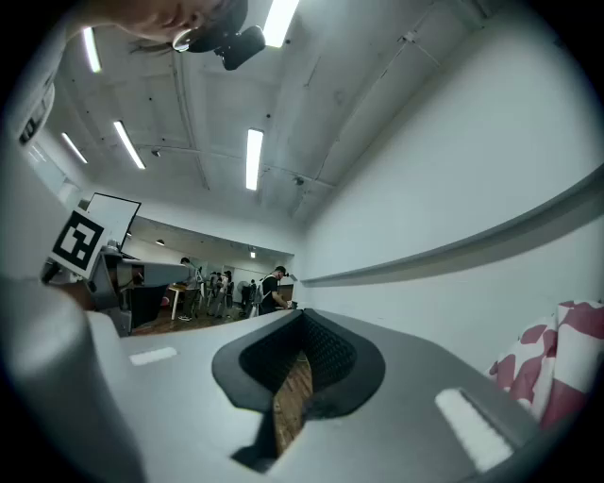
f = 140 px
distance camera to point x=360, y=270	1.43 metres
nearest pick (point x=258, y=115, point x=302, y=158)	point x=258, y=115
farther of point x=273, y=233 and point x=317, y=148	point x=273, y=233
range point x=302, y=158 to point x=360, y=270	1.92 metres
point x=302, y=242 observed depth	3.61 metres
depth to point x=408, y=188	0.96 metres
